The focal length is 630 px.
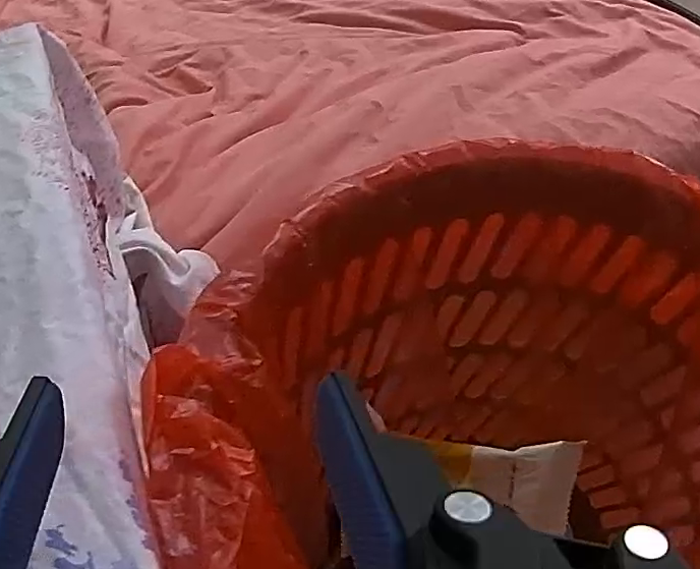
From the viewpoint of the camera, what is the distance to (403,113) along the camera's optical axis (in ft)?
2.41

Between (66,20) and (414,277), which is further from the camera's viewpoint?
(66,20)

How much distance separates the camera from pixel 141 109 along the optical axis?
2.432ft

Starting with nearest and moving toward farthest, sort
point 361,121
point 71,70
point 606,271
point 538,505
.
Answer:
1. point 538,505
2. point 606,271
3. point 71,70
4. point 361,121

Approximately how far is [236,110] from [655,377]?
62.2 centimetres

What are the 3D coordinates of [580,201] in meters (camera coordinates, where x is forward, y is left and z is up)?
(0.286, -0.112, 0.037)

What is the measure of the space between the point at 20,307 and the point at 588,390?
299mm

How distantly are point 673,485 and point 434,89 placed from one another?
598 mm

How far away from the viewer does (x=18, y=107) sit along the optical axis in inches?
12.01

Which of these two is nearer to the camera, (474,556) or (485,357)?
(474,556)

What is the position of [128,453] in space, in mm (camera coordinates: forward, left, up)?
(168, 62, -50)

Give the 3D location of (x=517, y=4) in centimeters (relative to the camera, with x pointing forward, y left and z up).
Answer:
(101.6, -32.1, 48.0)

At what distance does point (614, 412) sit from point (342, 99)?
0.56 meters

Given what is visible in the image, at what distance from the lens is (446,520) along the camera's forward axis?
79 millimetres

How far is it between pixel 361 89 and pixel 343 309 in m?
0.56

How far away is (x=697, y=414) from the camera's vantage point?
11.10 inches

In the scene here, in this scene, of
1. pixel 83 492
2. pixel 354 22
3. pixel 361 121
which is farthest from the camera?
pixel 354 22

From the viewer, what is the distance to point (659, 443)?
310 millimetres

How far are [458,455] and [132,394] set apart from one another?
6.02 inches

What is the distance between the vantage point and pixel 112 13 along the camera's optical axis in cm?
104.6

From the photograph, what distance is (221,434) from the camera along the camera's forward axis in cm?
17.6

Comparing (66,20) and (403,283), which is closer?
(403,283)

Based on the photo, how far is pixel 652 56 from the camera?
0.88 metres
